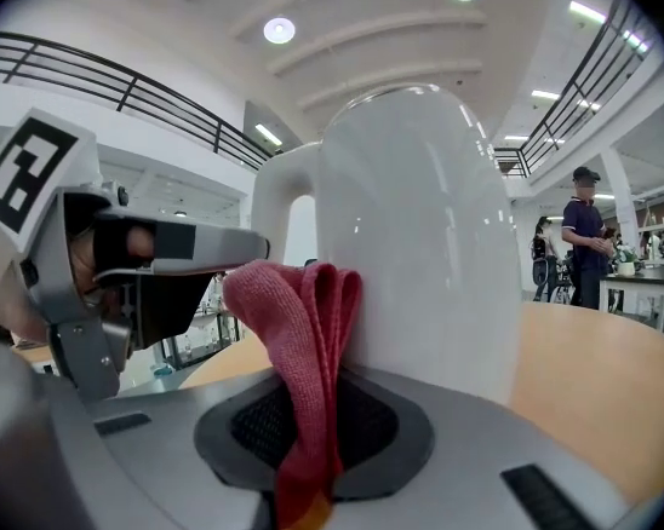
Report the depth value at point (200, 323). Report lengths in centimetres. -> 193.0
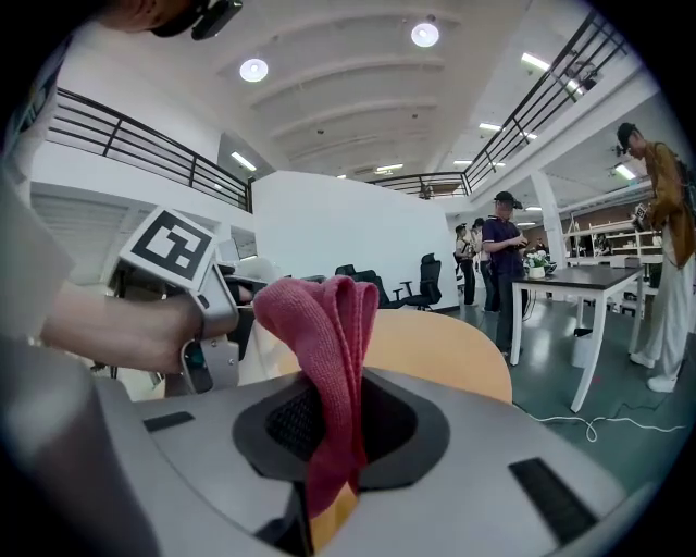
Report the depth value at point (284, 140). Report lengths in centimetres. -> 467.3
